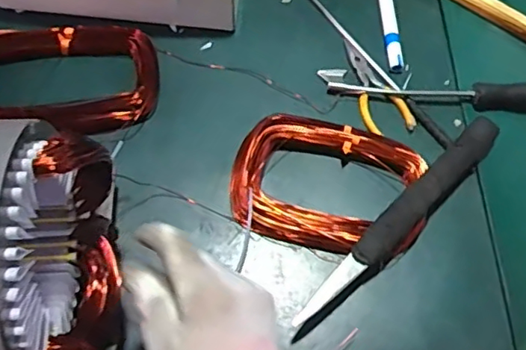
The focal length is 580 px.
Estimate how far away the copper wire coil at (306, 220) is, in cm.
53.3
